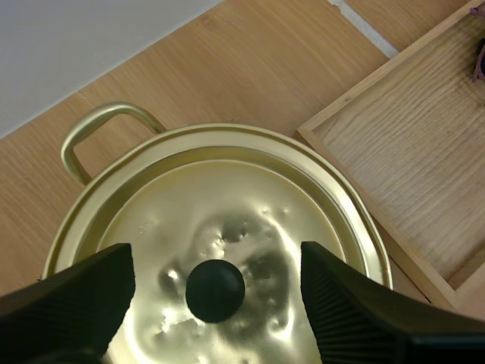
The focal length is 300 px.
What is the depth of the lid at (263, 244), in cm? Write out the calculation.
Actual size ≈ 16.7 cm
Edge pixels: (53, 244), (382, 244)
Size in pixels = 382 − 53 = 329 px
Depth = focal length × actual size / size in pixels = 300 × 16.7 / 329 = 15.2 cm
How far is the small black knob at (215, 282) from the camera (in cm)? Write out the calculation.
Actual size ≈ 2.7 cm
Edge pixels: (215, 259), (215, 322)
Size in pixels = 322 − 259 = 63 px
Depth = focal length × actual size / size in pixels = 300 × 2.7 / 63 = 12.9 cm
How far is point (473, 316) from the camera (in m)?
0.211
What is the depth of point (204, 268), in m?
0.136
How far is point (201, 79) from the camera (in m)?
0.255
